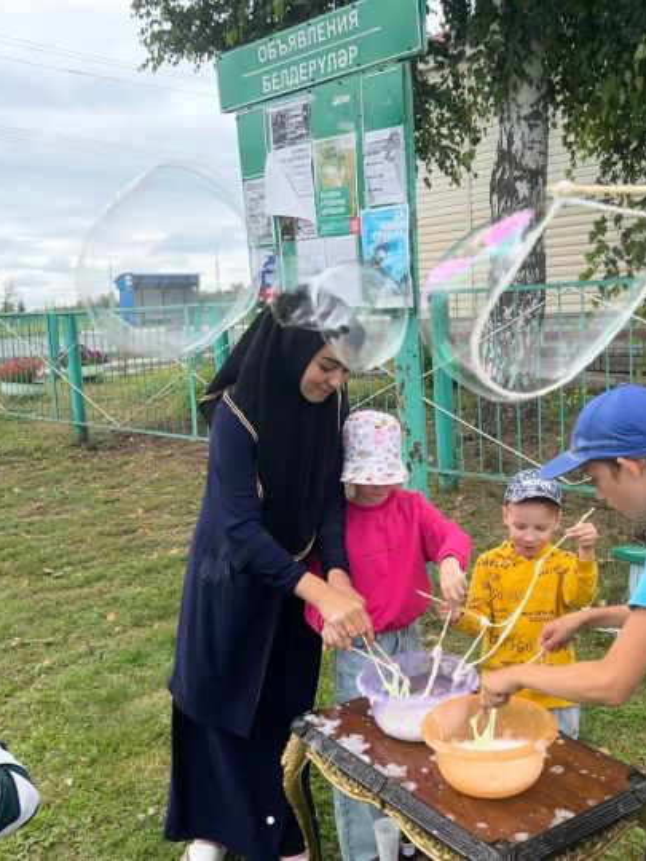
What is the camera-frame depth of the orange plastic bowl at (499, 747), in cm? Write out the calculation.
Edge pixels: (422, 734), (558, 734)
True size across the line of sight ≈ 32.4 cm
Size in pixels = 558 - 422 = 136 px
Focal length ≈ 870 px
Distance = focal length · true size / size in pixels = 870 · 32.4 / 136 = 207.3 cm
